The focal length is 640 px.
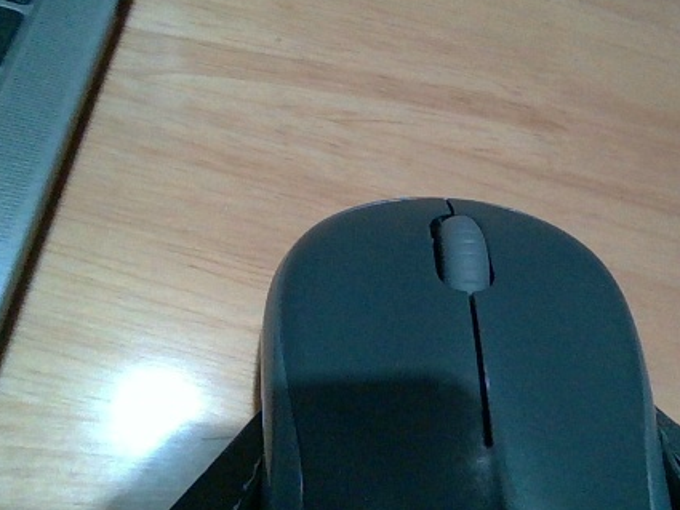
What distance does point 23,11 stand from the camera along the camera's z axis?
0.458 feet

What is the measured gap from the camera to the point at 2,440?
109 millimetres

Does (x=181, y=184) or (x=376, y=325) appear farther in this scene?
(x=181, y=184)

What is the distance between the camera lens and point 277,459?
0.08 metres

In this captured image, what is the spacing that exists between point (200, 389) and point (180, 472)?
0.051 feet

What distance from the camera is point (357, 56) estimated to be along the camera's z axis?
18.2cm

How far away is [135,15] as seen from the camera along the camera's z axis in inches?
6.61

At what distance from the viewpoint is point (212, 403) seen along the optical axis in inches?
4.73

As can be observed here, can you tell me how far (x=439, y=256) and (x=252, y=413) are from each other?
50 mm

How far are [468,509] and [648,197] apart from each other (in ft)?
0.46

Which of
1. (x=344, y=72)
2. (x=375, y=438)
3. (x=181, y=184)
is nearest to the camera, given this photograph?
(x=375, y=438)

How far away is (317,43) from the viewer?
180 millimetres

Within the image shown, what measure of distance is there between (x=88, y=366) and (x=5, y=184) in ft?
0.11

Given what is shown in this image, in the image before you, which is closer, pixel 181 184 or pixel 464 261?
pixel 464 261

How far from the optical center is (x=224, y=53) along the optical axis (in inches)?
6.67

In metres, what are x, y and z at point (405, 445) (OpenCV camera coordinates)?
(0.008, 0.023, 0.076)

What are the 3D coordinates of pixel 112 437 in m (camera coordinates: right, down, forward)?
(-0.039, 0.032, 0.113)

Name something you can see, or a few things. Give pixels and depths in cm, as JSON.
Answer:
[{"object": "dark grey mouse", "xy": [464, 437], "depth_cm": 7.6}]
